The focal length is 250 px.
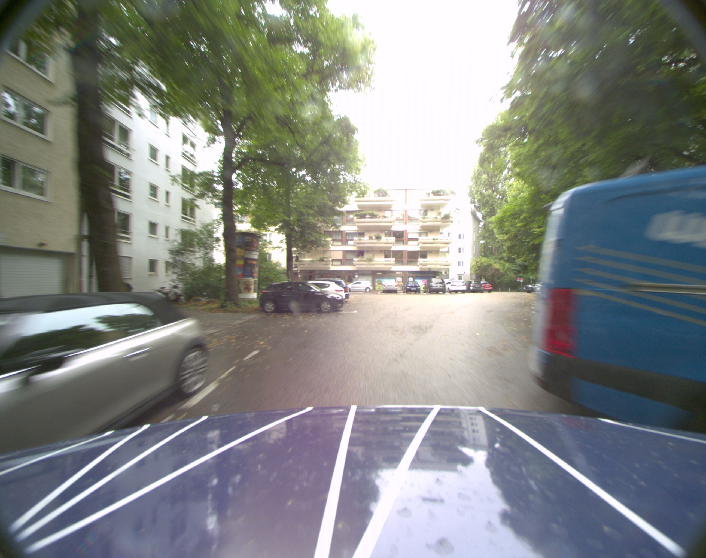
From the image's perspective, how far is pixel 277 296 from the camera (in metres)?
11.3

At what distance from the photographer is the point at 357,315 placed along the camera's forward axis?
36.3ft

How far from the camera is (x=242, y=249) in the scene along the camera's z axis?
13943 millimetres

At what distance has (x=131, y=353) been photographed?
2.53 metres

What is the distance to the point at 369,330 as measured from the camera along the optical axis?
7.94 metres

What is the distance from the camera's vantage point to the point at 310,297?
11312mm

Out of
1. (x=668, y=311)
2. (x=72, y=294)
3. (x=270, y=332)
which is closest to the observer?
(x=668, y=311)

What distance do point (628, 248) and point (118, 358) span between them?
4.50 m

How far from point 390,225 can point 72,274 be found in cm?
2830

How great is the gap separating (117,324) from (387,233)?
37.1 m

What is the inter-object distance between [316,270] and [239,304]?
23.1m

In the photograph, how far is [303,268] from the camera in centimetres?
3504

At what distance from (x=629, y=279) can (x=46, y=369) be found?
498 centimetres

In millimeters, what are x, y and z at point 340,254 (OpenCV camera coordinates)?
(-1942, -3736, 34529)

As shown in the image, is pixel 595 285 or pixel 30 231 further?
pixel 30 231

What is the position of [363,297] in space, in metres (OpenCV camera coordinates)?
(0.79, 1.36, 20.97)

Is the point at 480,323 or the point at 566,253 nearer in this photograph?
the point at 566,253

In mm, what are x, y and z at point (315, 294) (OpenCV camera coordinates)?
(-1799, 610, 11405)

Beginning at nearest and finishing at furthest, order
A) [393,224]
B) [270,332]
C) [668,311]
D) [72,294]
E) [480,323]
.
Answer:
[668,311] → [270,332] → [480,323] → [72,294] → [393,224]

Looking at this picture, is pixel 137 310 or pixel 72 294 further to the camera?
pixel 72 294

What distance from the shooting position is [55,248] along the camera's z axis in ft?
38.2

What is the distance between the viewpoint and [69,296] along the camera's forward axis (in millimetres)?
12493

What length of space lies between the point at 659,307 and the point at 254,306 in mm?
14323
